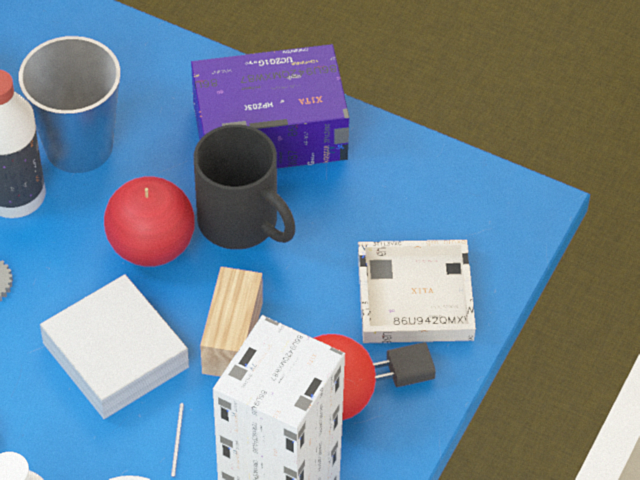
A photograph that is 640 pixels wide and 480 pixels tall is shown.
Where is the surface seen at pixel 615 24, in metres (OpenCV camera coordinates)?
(0.405, -0.296, 2.826)

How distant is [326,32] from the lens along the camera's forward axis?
2.81m

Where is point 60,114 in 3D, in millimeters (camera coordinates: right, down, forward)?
(-228, -110, 1809)

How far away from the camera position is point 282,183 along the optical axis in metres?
1.89

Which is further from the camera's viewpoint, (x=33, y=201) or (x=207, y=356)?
(x=33, y=201)

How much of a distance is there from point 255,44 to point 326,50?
899mm

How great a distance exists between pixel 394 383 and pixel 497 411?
71.4 centimetres

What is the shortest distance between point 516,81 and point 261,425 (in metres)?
1.31

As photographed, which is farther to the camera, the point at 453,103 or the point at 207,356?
the point at 453,103

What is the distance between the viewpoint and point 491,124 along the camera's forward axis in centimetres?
271.9

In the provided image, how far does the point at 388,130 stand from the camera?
1.93 m

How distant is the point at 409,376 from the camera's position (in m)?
1.75

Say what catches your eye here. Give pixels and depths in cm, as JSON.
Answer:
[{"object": "mug", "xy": [243, 205], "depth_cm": 179.8}]

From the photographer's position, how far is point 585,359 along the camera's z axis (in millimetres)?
2505

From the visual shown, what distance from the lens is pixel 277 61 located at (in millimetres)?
1897

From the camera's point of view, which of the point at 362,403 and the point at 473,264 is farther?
the point at 473,264

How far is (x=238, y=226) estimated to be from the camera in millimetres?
1821

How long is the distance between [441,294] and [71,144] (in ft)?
1.18
